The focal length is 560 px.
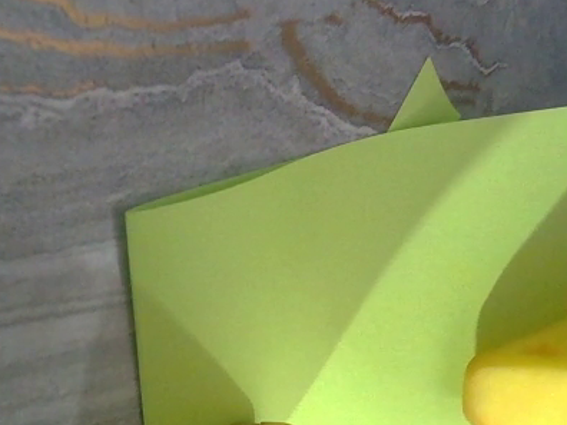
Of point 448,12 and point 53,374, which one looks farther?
point 448,12

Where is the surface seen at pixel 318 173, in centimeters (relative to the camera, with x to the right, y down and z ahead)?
(0.5, -0.6, 8.6)

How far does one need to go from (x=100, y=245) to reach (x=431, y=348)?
69mm

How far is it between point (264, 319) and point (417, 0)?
0.06 metres

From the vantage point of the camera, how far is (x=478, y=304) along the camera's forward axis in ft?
0.36

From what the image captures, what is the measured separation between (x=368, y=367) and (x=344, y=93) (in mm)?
47

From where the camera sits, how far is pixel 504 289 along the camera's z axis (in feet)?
0.37

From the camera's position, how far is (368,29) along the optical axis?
8.8 centimetres

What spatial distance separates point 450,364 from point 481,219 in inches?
1.13

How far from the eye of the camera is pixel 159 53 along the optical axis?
0.06m

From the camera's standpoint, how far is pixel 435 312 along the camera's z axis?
0.11 m

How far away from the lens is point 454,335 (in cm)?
10.9

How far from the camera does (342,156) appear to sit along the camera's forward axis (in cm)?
9.0

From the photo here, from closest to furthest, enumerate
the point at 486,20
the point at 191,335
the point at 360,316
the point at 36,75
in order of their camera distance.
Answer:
the point at 36,75
the point at 191,335
the point at 360,316
the point at 486,20

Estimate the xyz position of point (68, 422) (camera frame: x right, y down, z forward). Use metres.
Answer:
(-0.025, 0.025, 0.064)

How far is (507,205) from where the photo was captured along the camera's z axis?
0.11m

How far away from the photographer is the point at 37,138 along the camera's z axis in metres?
0.05

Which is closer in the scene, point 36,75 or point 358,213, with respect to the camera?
point 36,75

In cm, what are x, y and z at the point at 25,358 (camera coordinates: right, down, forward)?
(-2.8, 1.6, 5.8)

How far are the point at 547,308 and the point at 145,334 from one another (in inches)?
3.41

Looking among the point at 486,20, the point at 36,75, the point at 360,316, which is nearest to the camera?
the point at 36,75

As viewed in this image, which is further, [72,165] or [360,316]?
[360,316]

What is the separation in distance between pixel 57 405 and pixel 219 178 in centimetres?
3.4
